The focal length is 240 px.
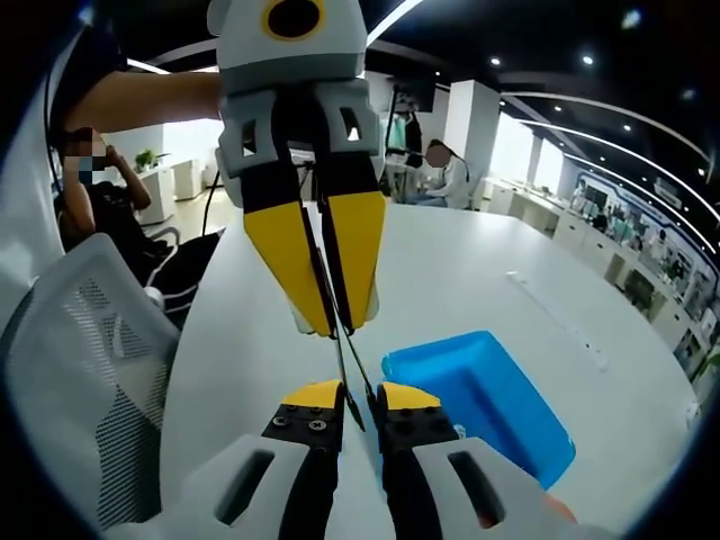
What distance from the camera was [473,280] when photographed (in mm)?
401

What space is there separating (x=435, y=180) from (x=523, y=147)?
367.4 cm

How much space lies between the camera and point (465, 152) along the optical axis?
3.358 metres

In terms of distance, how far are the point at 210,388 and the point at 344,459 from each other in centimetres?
13.8

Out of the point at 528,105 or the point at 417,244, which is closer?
the point at 417,244

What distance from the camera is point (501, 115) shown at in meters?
3.241

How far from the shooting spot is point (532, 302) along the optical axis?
1.189ft

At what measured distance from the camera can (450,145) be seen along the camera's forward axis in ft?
11.685

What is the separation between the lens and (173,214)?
2.459 meters

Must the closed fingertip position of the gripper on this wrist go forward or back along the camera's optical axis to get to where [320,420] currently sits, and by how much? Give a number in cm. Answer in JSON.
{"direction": "back", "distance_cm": 5.5}

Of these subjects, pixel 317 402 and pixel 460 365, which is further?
pixel 460 365

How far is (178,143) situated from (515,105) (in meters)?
6.347

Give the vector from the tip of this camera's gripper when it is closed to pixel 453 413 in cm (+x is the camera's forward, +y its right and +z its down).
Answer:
(5.9, 8.2, 6.7)

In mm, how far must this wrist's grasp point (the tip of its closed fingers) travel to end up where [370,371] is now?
105

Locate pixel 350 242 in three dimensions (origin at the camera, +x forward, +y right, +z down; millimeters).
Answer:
(80, -4, -11)

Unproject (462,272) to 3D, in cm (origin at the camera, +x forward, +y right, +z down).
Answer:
(42.0, 18.9, -0.5)

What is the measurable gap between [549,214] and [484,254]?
2747 mm

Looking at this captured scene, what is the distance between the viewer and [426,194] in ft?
6.791

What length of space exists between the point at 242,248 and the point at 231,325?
0.206 m

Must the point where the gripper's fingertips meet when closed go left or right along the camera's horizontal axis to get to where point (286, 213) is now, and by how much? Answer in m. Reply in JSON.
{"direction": "left", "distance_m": 0.030}

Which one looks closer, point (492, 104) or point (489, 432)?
point (489, 432)

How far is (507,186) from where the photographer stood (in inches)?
106.08

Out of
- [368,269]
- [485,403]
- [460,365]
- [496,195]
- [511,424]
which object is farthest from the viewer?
[496,195]

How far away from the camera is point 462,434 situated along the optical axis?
161 millimetres

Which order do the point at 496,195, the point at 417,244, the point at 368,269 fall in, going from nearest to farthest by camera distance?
the point at 368,269
the point at 417,244
the point at 496,195

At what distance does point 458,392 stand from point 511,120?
529.8 centimetres

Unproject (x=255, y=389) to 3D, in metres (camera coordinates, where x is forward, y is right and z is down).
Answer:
(0.187, -0.098, 0.106)
